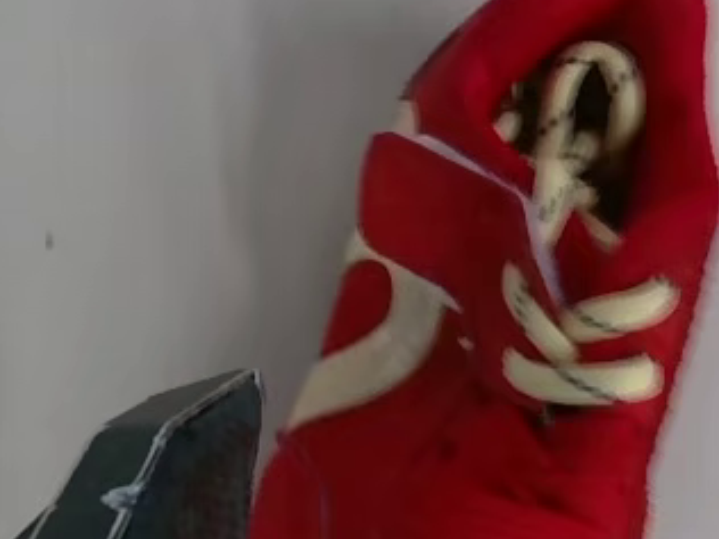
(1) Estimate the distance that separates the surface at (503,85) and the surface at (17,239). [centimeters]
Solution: About 9.4 cm.
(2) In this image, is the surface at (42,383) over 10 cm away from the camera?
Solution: Yes.
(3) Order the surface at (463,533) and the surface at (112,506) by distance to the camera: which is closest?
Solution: The surface at (112,506).
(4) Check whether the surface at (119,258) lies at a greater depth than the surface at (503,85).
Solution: Yes.
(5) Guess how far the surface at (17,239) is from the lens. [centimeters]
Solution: About 17.3 cm.
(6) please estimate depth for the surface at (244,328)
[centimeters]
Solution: About 17.3 cm.
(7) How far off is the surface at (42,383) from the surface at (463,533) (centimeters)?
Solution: About 8.5 cm.
